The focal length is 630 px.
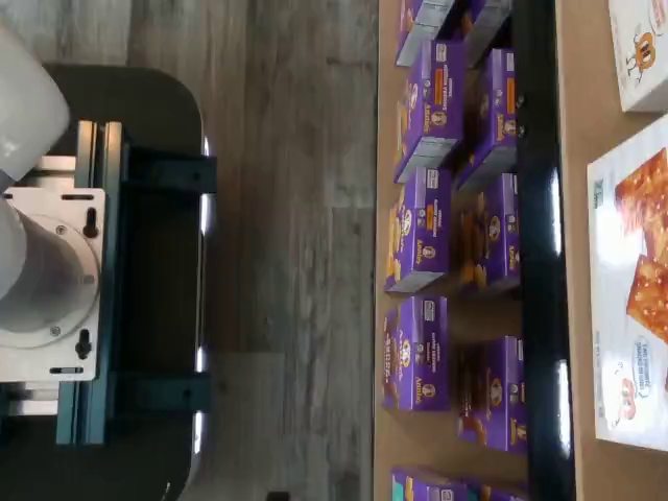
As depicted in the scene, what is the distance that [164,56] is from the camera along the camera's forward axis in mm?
1102

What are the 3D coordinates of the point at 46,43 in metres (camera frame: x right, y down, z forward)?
(-0.507, -0.373, 1.082)

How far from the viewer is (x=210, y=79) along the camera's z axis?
1103mm

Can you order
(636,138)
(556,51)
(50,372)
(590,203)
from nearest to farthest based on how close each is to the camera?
1. (636,138)
2. (590,203)
3. (556,51)
4. (50,372)

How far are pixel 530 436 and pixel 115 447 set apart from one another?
45.5cm

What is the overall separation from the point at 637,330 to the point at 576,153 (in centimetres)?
10.9

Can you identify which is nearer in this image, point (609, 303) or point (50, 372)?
point (609, 303)

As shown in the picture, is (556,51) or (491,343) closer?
(556,51)

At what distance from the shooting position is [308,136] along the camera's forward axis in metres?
1.102

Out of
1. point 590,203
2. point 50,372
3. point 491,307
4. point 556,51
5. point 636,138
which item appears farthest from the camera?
point 491,307

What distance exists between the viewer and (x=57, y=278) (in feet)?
1.865

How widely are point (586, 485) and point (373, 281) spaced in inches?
29.96

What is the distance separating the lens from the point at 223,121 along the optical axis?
3.579 ft

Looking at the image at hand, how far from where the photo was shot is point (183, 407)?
64.7 centimetres

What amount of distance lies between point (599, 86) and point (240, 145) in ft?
2.648

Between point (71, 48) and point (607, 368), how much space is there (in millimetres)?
1066

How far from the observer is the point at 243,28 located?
1.129 m

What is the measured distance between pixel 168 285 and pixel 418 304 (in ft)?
0.989

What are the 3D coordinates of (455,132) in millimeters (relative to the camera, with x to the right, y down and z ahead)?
(149, -171, 831)

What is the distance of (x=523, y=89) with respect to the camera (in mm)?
404

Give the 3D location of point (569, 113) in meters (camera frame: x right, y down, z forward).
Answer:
(0.124, -0.081, 0.346)

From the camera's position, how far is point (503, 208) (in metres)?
0.821

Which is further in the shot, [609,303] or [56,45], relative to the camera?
[56,45]
